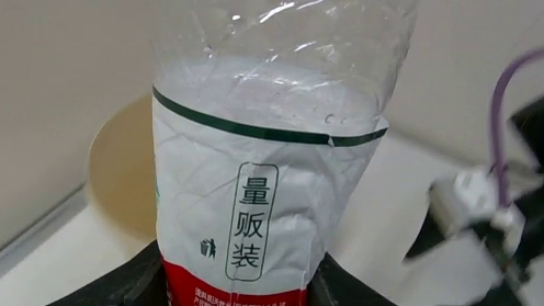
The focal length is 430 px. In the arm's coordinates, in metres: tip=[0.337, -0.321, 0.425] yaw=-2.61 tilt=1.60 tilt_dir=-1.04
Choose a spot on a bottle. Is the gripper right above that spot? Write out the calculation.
Bottle: at (291, 162)
Spot straight below the gripper: (240, 243)
Offset right in the picture: about 0.015 m
Offset up in the picture: about -0.020 m, ignoring height (the point only appears above the landing spot because of the viewpoint)
Picture right, in the arm's axes = (cos(yaw), sin(yaw)) = (cos(-2.61), sin(-2.61)) = (-0.862, -0.507)
Picture up, in the arm's axes = (-sin(yaw), cos(yaw)) = (0.507, -0.862)
Move = offset right * picture right + offset up * picture up = 0.015 * (-0.862, -0.507) + (-0.020) * (0.507, -0.862) = (-0.023, 0.010) m
New position = tip + move = (0.337, -0.321) + (-0.023, 0.010) = (0.314, -0.311) m
Distance to move = sqrt((-0.023)^2 + 0.010^2) = 0.025 m
Lined up (within 0.02 m)? 0.025 >= 0.02, so no
